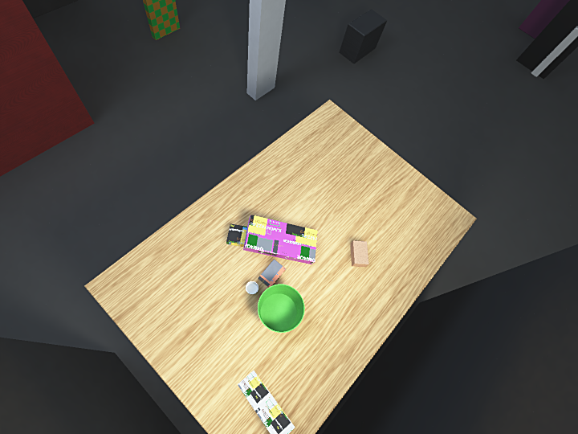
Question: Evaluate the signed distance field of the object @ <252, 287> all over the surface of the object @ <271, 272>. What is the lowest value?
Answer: 1.4 cm

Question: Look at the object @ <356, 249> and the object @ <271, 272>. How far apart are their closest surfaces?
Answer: 18.0 cm

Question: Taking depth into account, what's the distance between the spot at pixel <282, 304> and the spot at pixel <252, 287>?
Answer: 8.7 cm

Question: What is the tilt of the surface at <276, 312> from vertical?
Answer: 90°

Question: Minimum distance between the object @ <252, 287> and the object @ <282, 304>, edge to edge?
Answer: 2.2 cm

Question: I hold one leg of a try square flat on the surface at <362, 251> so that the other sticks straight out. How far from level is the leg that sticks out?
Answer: 90°

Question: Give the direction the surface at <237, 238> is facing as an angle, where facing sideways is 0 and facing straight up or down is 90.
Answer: 89°

